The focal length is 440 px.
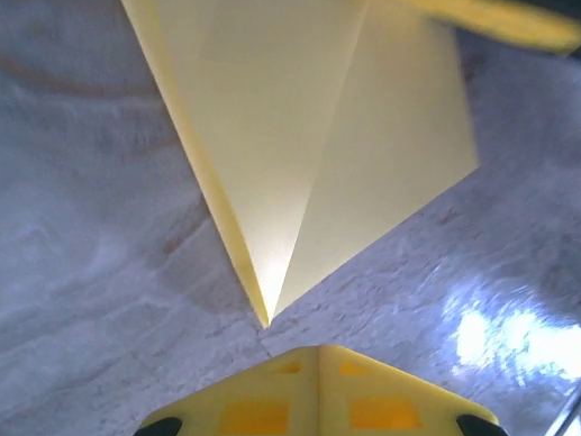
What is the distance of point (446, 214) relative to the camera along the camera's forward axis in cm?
15.2

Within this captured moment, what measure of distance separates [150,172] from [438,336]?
0.120 metres

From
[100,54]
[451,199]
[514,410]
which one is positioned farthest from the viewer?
[514,410]

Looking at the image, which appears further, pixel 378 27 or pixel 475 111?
pixel 475 111

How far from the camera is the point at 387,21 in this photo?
0.406 feet

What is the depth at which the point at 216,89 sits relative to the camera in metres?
0.100

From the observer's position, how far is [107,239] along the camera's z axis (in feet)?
0.306

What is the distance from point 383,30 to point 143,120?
73mm

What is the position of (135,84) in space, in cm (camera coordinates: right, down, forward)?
(-3.2, -2.7, 9.1)

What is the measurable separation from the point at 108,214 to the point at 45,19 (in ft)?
0.125

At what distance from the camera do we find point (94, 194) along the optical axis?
0.090 metres

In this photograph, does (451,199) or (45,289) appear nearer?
(45,289)

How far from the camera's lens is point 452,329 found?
6.51 inches

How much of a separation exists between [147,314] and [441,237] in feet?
0.330

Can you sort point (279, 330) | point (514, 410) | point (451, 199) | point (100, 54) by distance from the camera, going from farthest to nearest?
1. point (514, 410)
2. point (451, 199)
3. point (279, 330)
4. point (100, 54)

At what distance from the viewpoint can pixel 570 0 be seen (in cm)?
8.2

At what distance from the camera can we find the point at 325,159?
0.394 feet

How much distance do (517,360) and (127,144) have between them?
0.624ft

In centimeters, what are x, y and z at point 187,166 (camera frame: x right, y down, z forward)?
(-2.3, -1.2, 10.0)

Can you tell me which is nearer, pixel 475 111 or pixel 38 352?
pixel 38 352

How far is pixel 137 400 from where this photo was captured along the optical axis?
0.103m

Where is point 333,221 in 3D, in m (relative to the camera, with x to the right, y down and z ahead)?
(0.012, 0.001, 0.125)

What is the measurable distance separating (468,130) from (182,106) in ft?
0.336
